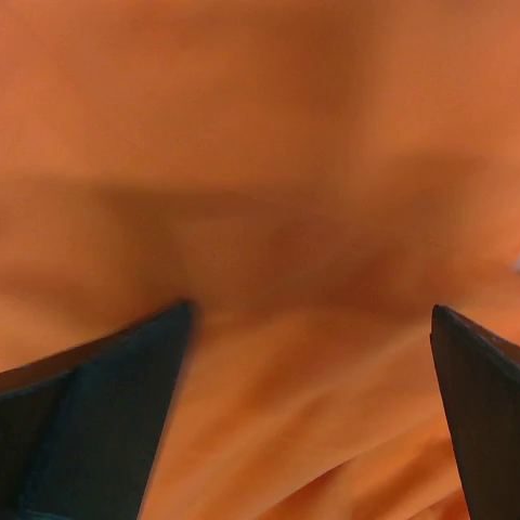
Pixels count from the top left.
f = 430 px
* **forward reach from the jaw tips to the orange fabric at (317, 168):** 1.3 inches.
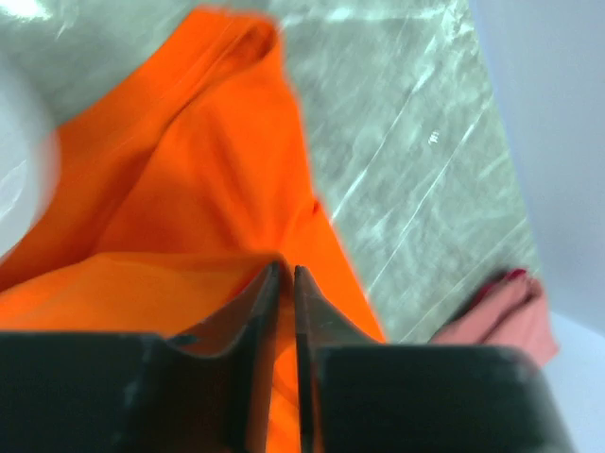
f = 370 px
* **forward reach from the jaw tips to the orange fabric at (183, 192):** 3.4 inches.
